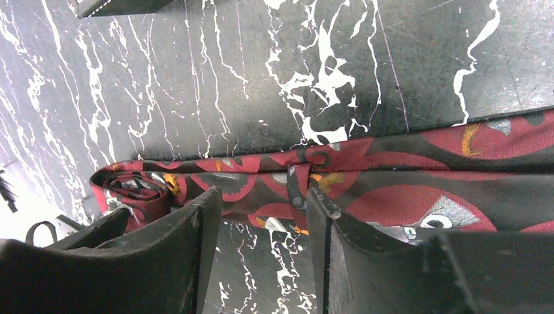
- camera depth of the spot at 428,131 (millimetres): 135
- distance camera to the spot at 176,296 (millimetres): 82
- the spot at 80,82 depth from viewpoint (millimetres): 265
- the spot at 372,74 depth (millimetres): 137
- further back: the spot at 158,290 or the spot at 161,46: spot at 161,46
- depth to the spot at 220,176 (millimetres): 208
